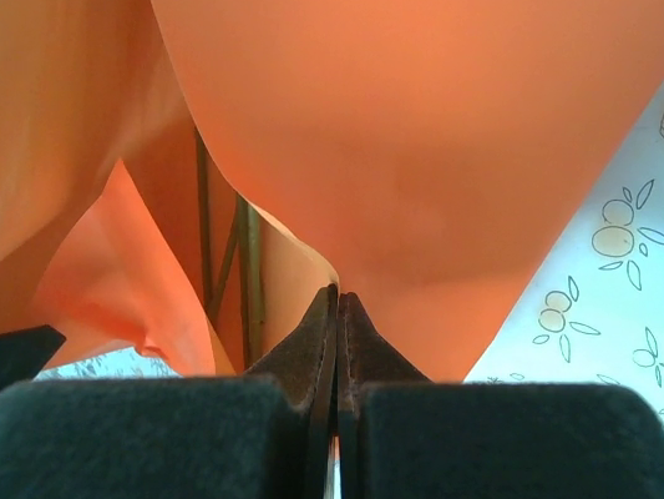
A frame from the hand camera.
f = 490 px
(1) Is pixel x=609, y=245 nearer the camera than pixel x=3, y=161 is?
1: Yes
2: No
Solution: 1
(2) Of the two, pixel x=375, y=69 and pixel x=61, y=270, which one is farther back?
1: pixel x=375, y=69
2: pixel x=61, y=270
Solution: 2
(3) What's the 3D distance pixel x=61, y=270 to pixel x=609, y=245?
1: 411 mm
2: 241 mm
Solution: 2
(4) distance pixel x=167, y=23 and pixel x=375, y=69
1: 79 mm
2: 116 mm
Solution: 1
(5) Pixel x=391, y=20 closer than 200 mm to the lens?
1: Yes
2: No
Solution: 1
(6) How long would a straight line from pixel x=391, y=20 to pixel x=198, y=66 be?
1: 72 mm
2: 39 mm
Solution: 1
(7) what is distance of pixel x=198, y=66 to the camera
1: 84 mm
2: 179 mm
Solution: 2
